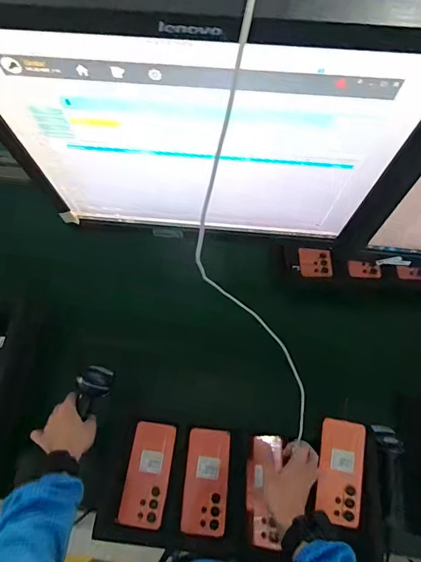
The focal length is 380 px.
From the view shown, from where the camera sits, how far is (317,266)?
932 millimetres

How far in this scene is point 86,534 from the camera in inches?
24.81

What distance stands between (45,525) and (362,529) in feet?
1.60

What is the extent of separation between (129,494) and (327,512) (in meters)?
0.34

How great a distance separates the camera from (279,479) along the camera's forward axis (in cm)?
60.1

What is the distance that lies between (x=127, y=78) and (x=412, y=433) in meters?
0.85

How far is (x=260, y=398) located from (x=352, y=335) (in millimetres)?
326

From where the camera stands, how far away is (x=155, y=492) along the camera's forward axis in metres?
0.67

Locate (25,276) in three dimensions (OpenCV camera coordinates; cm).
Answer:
(-38.8, -0.9, 80.1)

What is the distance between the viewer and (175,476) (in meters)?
0.68

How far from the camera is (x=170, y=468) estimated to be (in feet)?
2.25

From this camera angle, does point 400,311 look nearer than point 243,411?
No

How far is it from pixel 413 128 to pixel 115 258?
714 mm

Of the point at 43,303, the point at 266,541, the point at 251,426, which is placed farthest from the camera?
the point at 43,303

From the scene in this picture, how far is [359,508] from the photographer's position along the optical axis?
636 mm

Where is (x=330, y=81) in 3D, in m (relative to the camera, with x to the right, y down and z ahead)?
(0.083, -0.137, 0.263)

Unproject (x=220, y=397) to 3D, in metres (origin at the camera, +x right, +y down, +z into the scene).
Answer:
(0.019, 0.221, 0.723)

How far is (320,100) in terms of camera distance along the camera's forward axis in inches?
12.04

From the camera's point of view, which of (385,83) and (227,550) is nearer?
(385,83)

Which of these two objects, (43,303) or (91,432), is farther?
(43,303)

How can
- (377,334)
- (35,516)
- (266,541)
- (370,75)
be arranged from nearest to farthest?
(370,75), (35,516), (266,541), (377,334)

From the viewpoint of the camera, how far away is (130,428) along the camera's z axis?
713mm

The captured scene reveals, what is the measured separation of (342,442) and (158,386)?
1.156 feet
